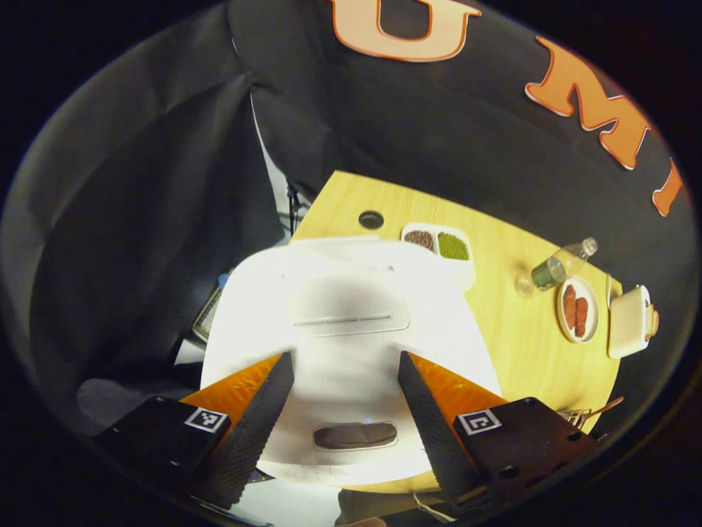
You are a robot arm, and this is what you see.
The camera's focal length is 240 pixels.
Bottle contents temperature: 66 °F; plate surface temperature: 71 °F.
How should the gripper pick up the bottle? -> Gently, around its body, keeping it upright.
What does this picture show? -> It shows a wide-angle view past two gripper fingers of a white object and a wooden table with food and a bottle, against a dark backdrop.
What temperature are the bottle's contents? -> The bottle's contents are at 66 °F.
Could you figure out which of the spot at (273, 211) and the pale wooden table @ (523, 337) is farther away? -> Farther: the spot at (273, 211)
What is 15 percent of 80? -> Fifteen percent of 80 is 12.
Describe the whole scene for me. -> A gripper with two dark and orange fingers points toward a large white object in front of a pale wooden table. On the table are a two-part container of small items, a bottle, and a plate with two reddish-brown pieces of food. Dark fabric hangs behind it all, with large orange letters on it.
